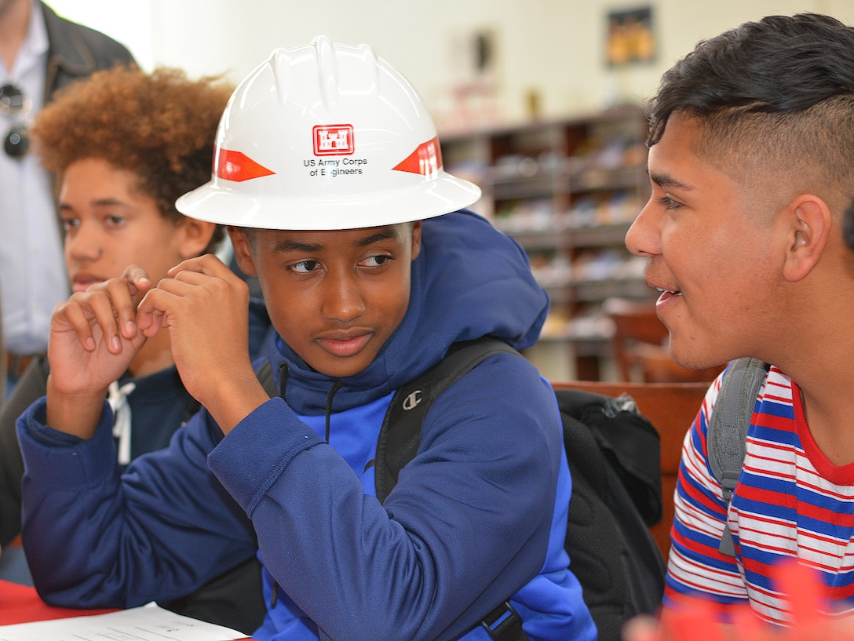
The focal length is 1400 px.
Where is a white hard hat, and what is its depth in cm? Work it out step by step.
Location: (327, 148)
Edge pixels: (214, 151), (437, 146)
Size in pixels = sqrt((437 - 214)^2 + (151 - 146)^2) = 223 px
Real size ≈ 20.8 cm
Distance from the camera = focal length * real size / size in pixels = 1400 * 20.8 / 223 = 130.6 cm
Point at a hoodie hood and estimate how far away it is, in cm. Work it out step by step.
Location: (436, 312)
Edge pixels: (290, 405), (525, 253)
Size in pixels = sqrt((525 - 290)^2 + (405 - 253)^2) = 280 px
Real size ≈ 26.9 cm
Distance from the camera = focal length * real size / size in pixels = 1400 * 26.9 / 280 = 134.5 cm
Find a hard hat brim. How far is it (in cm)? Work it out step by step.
Location: (329, 208)
Edge pixels: (180, 211), (480, 195)
Size in pixels = sqrt((480 - 180)^2 + (211 - 195)^2) = 300 px
Real size ≈ 27.9 cm
Distance from the camera = focal length * real size / size in pixels = 1400 * 27.9 / 300 = 130.2 cm
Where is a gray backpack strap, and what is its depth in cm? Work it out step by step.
Location: (731, 430)
Edge pixels: (720, 551), (742, 358)
Size in pixels = sqrt((742 - 720)^2 + (551 - 358)^2) = 194 px
Real size ≈ 17.7 cm
Distance from the camera = focal length * real size / size in pixels = 1400 * 17.7 / 194 = 127.7 cm
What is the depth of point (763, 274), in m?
1.172
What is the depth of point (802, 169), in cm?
115.0
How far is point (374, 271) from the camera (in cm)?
131.6
